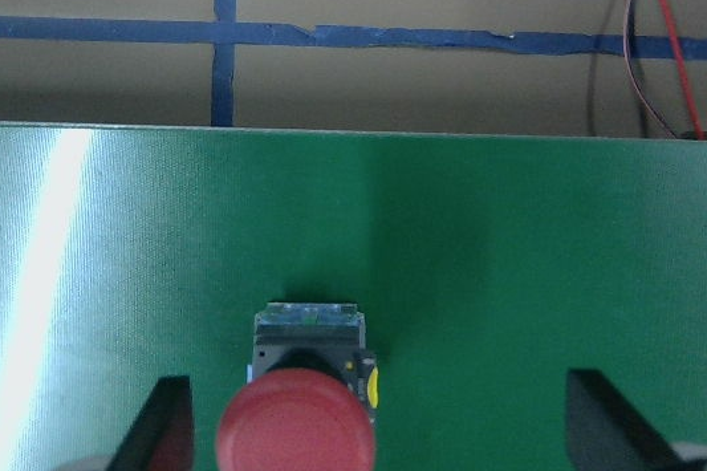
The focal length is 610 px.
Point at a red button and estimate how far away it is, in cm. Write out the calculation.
Location: (292, 427)
Endpoints: (220, 425), (370, 425)
Apparent size = 370 − 220 = 150 px
True size ≈ 4.1 cm
Distance = focal length × true size ÷ apparent size = 610 × 4.1 ÷ 150 = 16.7 cm
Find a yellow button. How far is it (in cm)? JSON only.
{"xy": [374, 374], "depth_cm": 20.6}
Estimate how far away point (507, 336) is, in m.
0.22
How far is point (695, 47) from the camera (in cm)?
27.4
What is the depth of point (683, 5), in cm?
27.3
